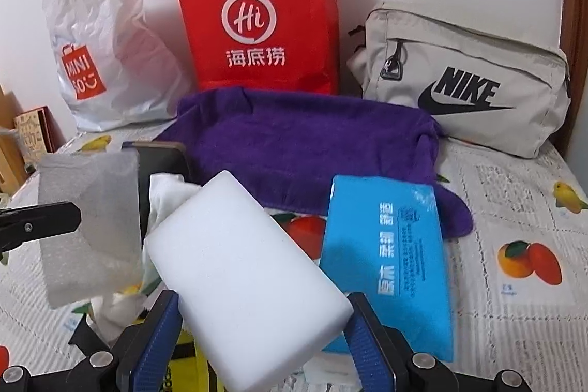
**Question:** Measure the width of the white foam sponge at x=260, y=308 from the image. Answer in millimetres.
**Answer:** ~48 mm

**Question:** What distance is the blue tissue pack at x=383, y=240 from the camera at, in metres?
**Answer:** ~0.197 m

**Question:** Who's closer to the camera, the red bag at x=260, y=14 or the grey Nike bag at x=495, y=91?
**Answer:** the grey Nike bag

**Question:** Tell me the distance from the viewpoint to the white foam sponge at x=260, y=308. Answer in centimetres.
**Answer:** ~10.0 cm

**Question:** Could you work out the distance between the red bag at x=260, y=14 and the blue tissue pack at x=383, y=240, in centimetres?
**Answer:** ~37.0 cm

